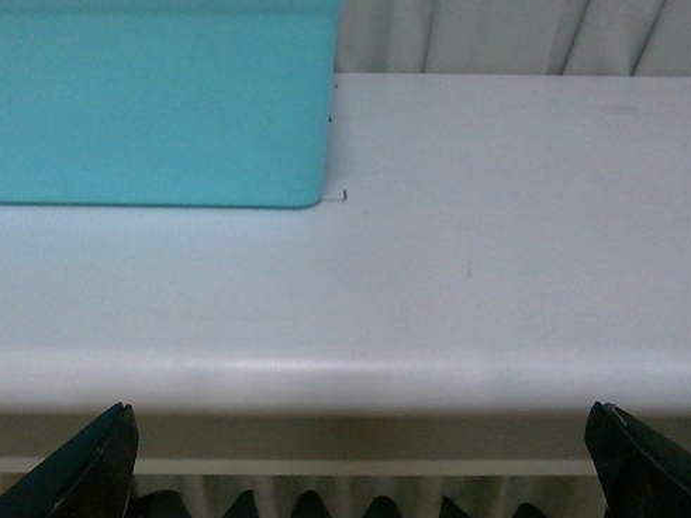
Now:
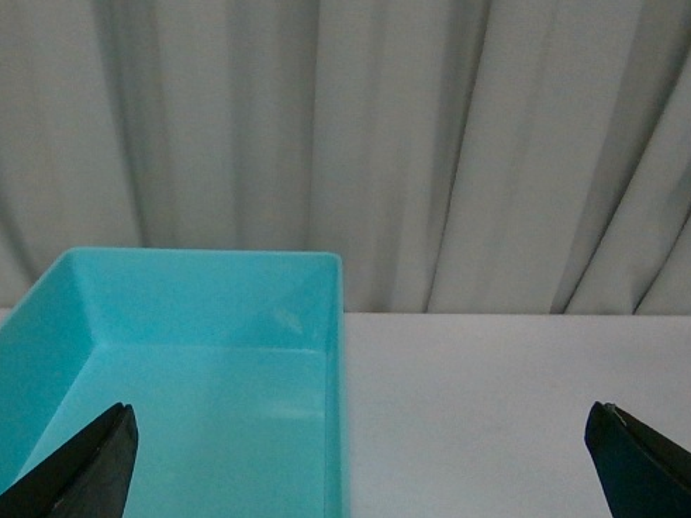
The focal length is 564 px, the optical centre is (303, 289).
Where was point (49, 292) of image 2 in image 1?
hidden
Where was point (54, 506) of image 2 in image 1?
on the gripper
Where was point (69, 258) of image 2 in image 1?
hidden
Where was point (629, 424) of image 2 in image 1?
on the gripper
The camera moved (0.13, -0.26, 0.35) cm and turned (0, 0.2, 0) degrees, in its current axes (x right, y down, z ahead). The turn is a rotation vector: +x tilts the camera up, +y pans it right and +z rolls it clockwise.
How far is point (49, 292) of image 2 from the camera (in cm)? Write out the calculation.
Match in image 1: hidden, so can't triangulate
Depth by eye ≈ 44.8 cm
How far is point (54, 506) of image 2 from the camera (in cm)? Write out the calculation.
Match in image 1: it moves with the camera, so can't triangulate
Depth by eye ≈ 7.3 cm
